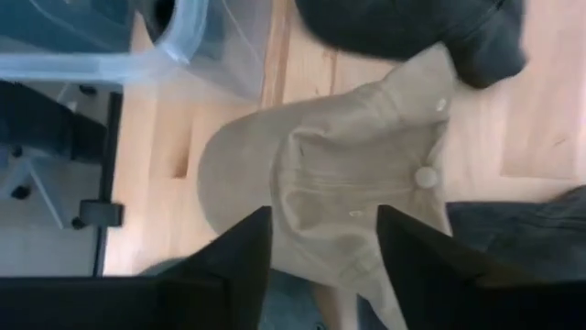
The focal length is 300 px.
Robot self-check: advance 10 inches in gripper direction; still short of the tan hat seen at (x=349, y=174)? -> no
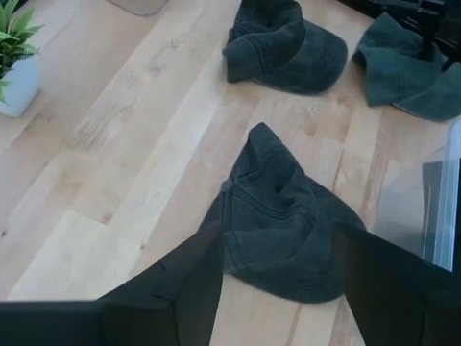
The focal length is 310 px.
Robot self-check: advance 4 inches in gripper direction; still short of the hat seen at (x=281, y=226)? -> yes
